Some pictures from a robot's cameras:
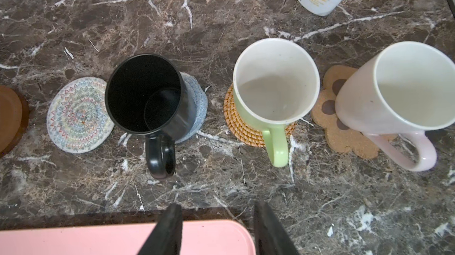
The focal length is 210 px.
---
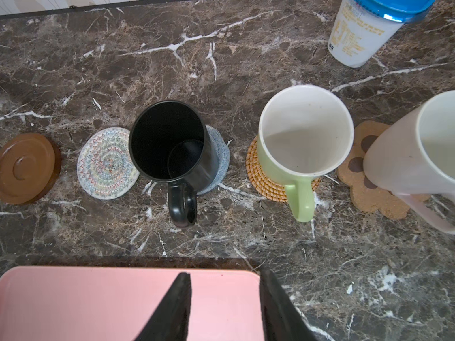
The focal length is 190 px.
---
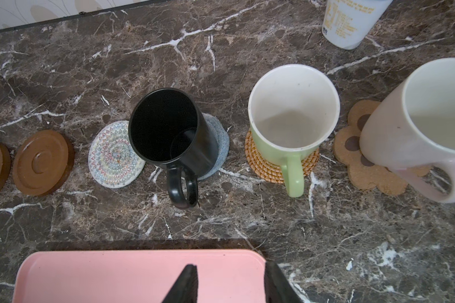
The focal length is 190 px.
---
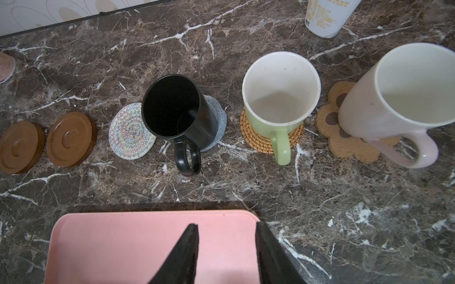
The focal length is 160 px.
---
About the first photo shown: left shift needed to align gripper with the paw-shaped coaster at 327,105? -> no
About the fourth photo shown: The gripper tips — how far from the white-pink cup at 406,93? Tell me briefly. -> 26.5cm from the fingertips.
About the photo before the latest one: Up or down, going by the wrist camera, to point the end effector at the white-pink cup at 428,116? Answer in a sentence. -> The answer is up.
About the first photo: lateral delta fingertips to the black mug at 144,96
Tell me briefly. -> About 10.4cm to the left.
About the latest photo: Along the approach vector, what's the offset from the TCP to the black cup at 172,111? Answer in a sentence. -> The black cup at 172,111 is 19.3cm ahead.
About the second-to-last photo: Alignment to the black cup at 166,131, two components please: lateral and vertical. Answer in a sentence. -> The offset is 9.3cm to the left and 1.1cm up.
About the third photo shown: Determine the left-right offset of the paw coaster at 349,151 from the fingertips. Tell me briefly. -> Looks like 16.2cm to the right.
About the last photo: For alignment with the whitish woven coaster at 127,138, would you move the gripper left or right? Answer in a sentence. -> Pretty sure it's left.
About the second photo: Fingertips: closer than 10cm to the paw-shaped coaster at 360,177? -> no
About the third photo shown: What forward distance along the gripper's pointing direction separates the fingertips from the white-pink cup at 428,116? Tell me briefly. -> Approx. 14.8cm.
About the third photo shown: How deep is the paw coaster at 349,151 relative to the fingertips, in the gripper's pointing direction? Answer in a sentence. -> That'd be 18.0cm.
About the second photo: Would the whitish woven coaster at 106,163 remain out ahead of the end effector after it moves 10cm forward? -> yes
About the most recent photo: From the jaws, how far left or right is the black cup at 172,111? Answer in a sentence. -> It's 9.2cm to the left.
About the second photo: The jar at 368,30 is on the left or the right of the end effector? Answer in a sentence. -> I'd say right.
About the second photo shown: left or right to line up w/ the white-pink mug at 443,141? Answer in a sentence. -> That's right.
